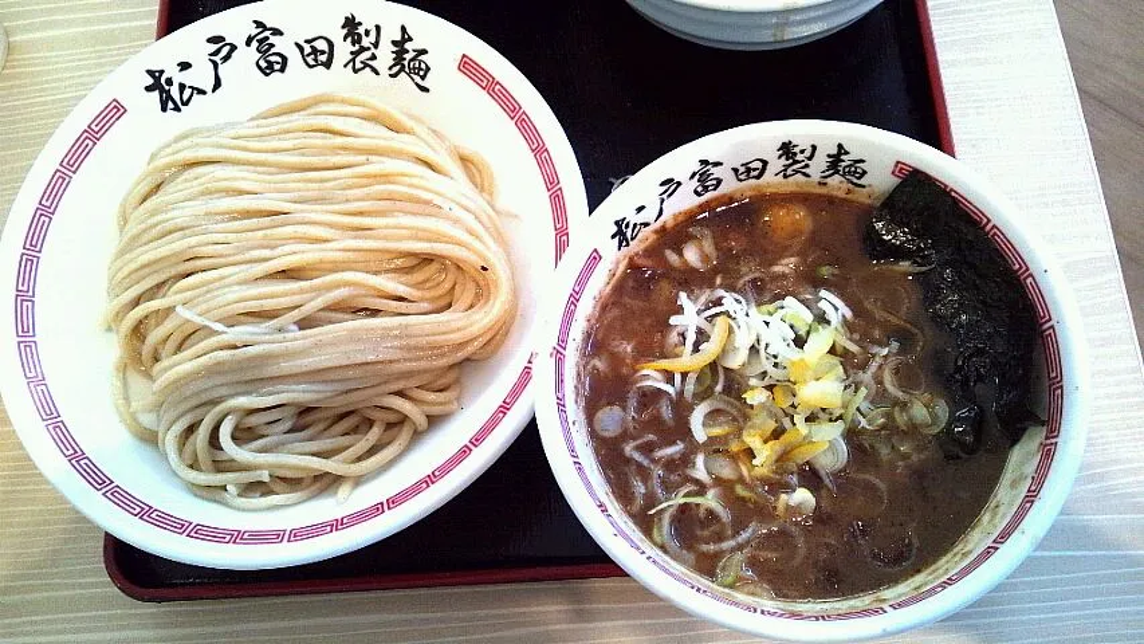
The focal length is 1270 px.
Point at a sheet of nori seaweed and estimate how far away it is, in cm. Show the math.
Pixel: (962, 307)
Opposite edges: (911, 173), (1015, 439)
Size in pixels = √((1015 - 911)² + (439 - 173)²) = 286 px
Physical size ≈ 9.6 cm
Distance from the camera = focal length · physical size / size in pixels = 1270 · 9.6 / 286 = 42.6 cm
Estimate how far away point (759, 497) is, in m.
0.426
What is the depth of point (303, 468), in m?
0.496
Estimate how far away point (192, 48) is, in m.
0.542
